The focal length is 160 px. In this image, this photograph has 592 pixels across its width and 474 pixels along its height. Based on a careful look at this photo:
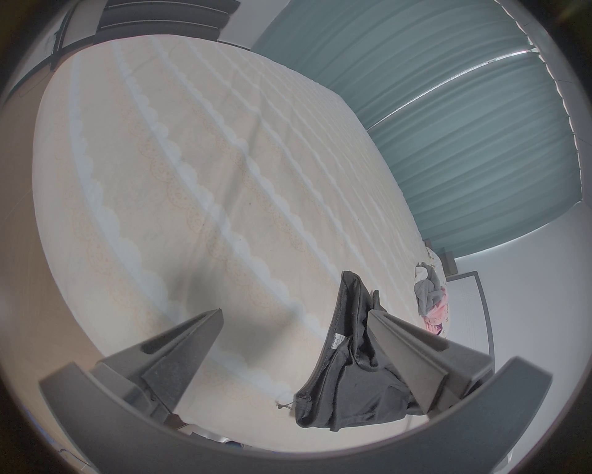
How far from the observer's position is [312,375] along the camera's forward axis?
14.0 centimetres

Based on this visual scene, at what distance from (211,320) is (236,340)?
50 mm

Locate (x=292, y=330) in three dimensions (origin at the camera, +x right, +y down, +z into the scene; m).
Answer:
(-0.004, 0.094, 0.147)

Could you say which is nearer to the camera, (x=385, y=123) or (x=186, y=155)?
(x=186, y=155)

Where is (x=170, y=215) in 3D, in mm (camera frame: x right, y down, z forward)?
(-99, -17, 105)

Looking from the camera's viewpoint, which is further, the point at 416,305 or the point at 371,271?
the point at 416,305

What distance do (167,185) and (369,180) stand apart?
55.1cm

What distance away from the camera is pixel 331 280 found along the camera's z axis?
0.692 feet

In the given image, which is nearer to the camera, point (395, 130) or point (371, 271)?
point (371, 271)

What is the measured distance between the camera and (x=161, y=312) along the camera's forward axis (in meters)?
0.082

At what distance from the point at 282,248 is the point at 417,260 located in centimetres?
84.6

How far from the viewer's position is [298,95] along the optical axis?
1.213 feet

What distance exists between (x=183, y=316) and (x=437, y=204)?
1939 mm

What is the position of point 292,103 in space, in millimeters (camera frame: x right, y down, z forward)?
(-8, -325, 321)

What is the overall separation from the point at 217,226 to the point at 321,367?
0.600ft

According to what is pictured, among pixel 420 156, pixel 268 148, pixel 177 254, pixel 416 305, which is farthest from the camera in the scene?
pixel 420 156

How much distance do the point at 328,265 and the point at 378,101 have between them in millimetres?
1622

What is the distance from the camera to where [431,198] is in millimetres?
1272

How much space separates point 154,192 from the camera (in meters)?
0.099

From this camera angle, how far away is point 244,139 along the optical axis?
0.181m

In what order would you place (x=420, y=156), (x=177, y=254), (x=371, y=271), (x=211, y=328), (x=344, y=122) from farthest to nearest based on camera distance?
1. (x=420, y=156)
2. (x=344, y=122)
3. (x=371, y=271)
4. (x=177, y=254)
5. (x=211, y=328)

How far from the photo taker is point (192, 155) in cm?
12.9

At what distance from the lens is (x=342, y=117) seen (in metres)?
0.631
